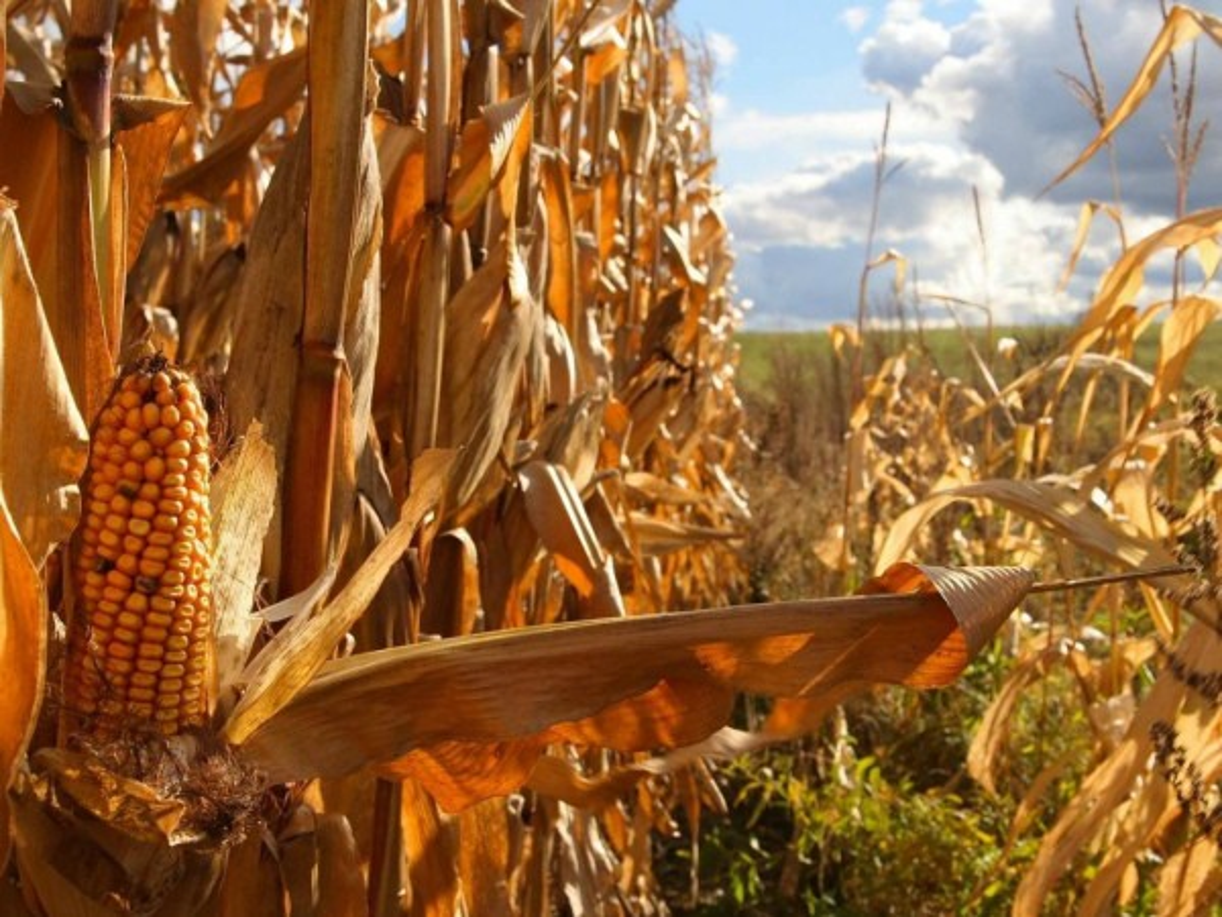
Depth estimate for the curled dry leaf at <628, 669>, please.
80.8 cm

